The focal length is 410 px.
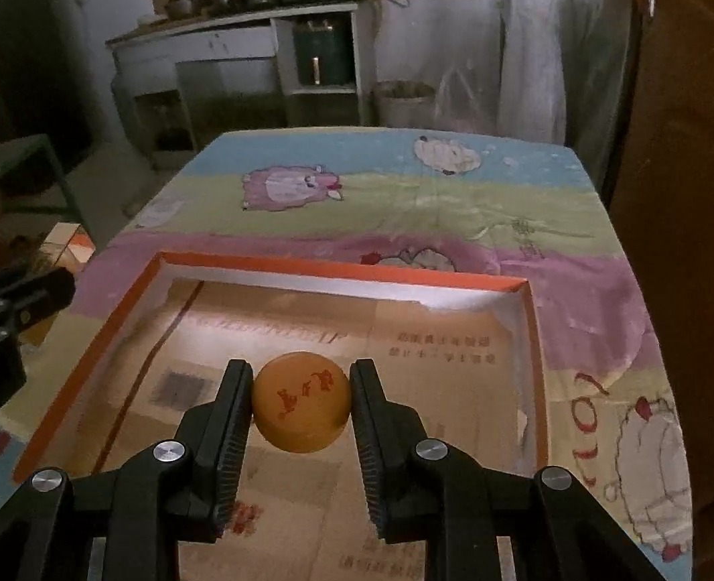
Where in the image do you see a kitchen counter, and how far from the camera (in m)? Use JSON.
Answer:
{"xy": [238, 27], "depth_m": 1.364}

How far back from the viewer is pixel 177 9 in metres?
1.406

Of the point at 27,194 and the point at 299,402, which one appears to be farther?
the point at 27,194

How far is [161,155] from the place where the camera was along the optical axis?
6.322ft

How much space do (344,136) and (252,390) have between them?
0.498m

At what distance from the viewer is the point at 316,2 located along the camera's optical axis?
1.270m

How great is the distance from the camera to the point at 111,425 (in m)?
0.238

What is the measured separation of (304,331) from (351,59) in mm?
1544

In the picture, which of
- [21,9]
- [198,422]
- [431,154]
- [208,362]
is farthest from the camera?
[21,9]

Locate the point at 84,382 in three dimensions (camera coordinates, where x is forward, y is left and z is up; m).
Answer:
(0.243, 0.191, -0.070)

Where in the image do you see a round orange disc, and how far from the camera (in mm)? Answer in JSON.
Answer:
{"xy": [302, 403], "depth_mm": 115}

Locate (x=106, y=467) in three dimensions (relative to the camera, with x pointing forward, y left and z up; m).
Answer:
(0.216, 0.158, -0.119)

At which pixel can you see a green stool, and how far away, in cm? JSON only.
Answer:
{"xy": [28, 150], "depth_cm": 108.3}

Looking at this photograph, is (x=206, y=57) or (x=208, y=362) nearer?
(x=208, y=362)

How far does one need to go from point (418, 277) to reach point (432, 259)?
2.42 inches

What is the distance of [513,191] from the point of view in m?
0.431

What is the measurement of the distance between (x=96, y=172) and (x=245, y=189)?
2199mm

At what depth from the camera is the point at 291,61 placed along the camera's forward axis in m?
1.517

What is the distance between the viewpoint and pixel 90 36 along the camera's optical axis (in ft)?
6.111

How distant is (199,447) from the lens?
78 millimetres
